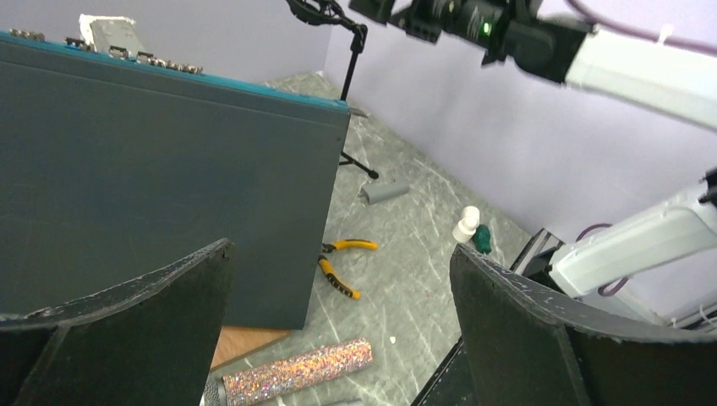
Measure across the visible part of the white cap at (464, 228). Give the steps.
True size ≈ 5.2 cm
Edge pixels: (457, 239), (473, 218)
Size in pixels = √((473 - 457)² + (239 - 218)²) = 26 px
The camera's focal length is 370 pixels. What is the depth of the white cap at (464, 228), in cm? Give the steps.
Distance = focal length × true size / size in pixels = 370 × 5.2 / 26 = 74.0 cm
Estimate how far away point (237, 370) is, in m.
0.451
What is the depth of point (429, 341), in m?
0.551
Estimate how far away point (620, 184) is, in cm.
67.5
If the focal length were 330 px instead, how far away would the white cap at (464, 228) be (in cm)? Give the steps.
Distance = focal length × true size / size in pixels = 330 × 5.2 / 26 = 66.0 cm
